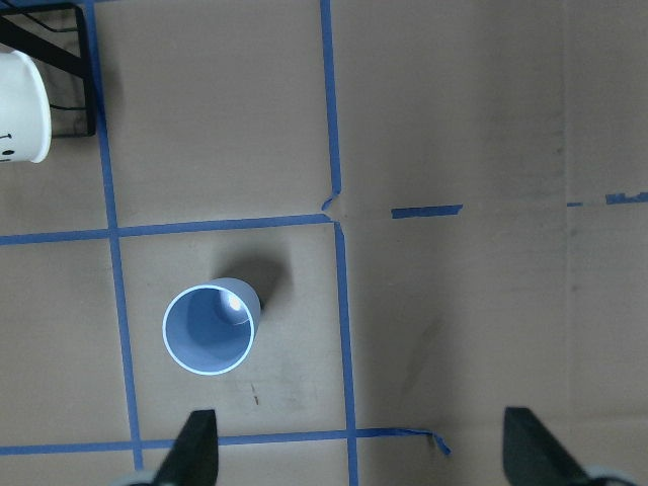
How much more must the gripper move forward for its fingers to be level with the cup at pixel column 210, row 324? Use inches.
12.6in.

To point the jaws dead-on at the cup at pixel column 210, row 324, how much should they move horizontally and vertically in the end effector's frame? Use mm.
Left by 133mm, down by 59mm.

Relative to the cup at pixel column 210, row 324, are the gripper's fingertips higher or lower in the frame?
Lower.

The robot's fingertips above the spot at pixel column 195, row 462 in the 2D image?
Yes.

